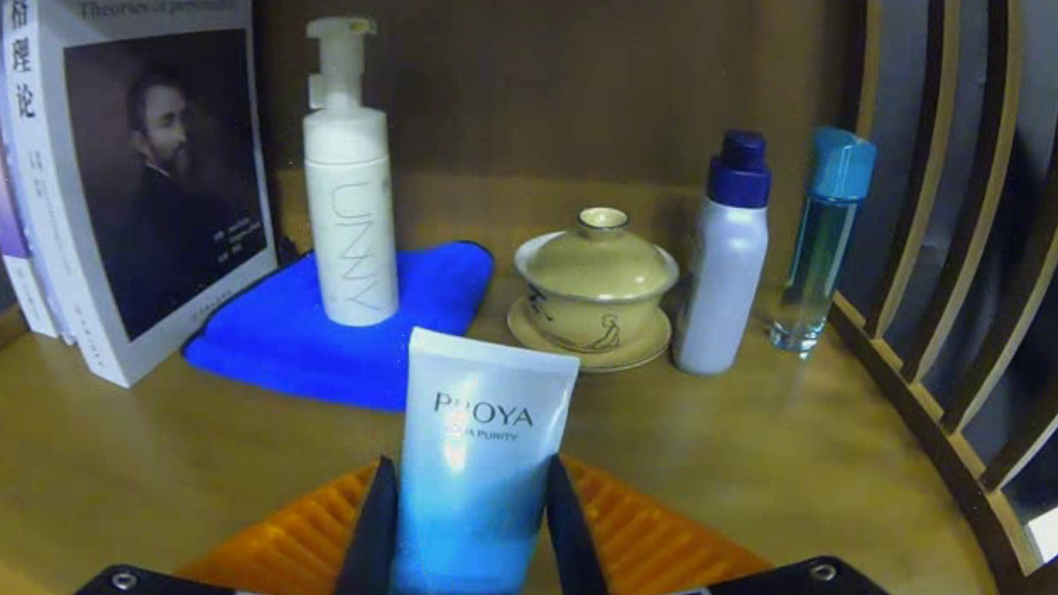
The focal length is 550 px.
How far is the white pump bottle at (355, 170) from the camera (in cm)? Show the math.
Real size ~ 4.2 cm
Edges: (304, 174), (390, 168)
Size in the image = sqrt((390 - 304)**2 + (174 - 168)**2) = 86 px
Depth = focal length * real size / size in the image = 550 * 4.2 / 86 = 26.9 cm
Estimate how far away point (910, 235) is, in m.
0.222
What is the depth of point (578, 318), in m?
0.248
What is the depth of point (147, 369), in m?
0.254
